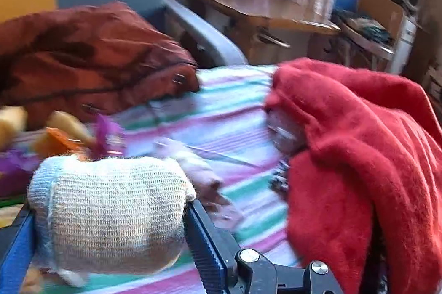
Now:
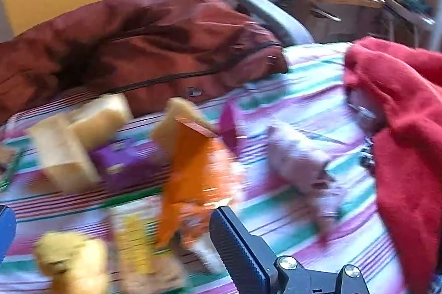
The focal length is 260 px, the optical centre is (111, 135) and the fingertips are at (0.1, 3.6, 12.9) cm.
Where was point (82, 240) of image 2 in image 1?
out of view
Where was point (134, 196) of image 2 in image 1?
[10, 202]
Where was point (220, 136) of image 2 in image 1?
[90, 150]
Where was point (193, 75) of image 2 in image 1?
[94, 91]
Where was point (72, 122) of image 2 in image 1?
out of view
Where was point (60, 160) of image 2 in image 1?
out of view
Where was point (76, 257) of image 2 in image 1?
out of view
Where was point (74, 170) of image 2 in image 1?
out of view
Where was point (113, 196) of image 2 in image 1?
out of view
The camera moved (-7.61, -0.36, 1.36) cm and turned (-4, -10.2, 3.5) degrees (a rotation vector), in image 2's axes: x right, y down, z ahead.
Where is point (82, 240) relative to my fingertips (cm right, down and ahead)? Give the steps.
Same point in image 1: out of view, so can't triangulate
Depth ≈ 17.6 cm
Right of the camera ≈ -2.1 cm
Down from the camera ≈ 7.6 cm
From the fingertips = (right, down, depth) − fingertips = (-2.1, 7.6, 17.6) − (0.1, 3.6, 12.9) = (-2.2, 4.0, 4.7) cm
Between the fingers? no
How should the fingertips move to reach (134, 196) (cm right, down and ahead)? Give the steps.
Same point in image 1: (10, 202)
Lens distortion: too large to triangulate
Depth ≈ 24.7 cm
Right of the camera = (x − centre x) × depth / focal length = (134 − 111) × 24.7 / 260 = 2.2 cm
Down from the camera = (y − centre y) × depth / focal length = (196 − 135) × 24.7 / 260 = 5.8 cm
From the fingertips = (right, down, depth) − fingertips = (2.2, 5.8, 24.7) − (0.1, 3.6, 12.9) = (2.1, 2.2, 11.8) cm
Between the fingers? no
